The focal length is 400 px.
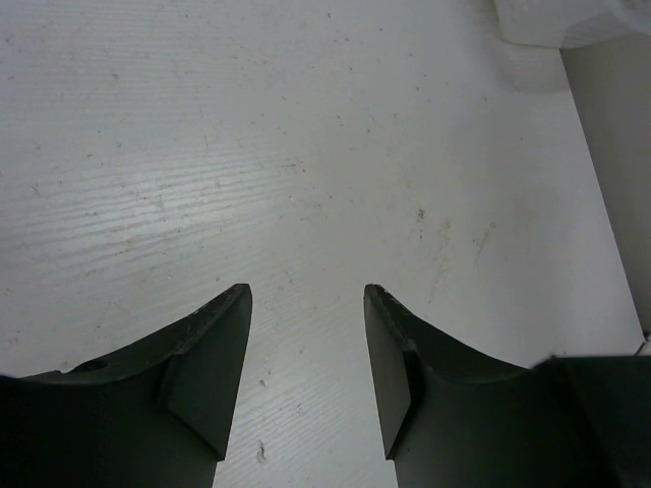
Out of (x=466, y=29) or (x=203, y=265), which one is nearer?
(x=203, y=265)

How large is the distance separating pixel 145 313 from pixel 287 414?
0.310 feet

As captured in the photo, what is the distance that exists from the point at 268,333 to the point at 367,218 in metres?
0.108

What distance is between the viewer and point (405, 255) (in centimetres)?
29.0

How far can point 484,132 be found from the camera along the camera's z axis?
1.246 feet

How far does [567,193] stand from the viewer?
0.469 meters

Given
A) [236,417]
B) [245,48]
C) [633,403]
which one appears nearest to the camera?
[633,403]

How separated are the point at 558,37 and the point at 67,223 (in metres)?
0.507

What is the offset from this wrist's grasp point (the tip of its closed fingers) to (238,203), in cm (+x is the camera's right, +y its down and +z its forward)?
(-3.9, -4.2, 6.9)

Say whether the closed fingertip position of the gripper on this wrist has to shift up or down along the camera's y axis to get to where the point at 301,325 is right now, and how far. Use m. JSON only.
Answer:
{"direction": "down", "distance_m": 0.028}

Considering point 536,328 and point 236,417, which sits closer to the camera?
point 236,417

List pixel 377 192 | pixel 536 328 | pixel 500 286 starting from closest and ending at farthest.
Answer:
1. pixel 377 192
2. pixel 500 286
3. pixel 536 328

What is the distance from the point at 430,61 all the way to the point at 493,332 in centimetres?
24.3

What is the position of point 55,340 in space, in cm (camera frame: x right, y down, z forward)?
(-10.8, 3.7, 16.2)

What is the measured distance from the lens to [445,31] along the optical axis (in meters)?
0.366

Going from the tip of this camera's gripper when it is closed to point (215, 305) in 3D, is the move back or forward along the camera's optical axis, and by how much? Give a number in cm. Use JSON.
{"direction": "back", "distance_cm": 3.1}

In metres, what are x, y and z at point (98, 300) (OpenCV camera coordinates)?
(-0.097, 0.022, 0.173)

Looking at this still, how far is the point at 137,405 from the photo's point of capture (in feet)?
0.202

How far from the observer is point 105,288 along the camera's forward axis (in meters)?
0.175

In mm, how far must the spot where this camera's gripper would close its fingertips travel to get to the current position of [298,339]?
87

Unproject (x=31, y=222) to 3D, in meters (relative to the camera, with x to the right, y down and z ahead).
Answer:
(-0.119, -0.011, 0.163)

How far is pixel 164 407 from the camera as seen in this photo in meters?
0.071

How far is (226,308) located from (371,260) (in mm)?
166

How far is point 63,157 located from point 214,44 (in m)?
0.106

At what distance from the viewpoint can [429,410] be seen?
0.213ft

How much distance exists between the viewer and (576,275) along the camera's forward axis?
453mm

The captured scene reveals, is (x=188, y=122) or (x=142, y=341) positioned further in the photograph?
(x=188, y=122)
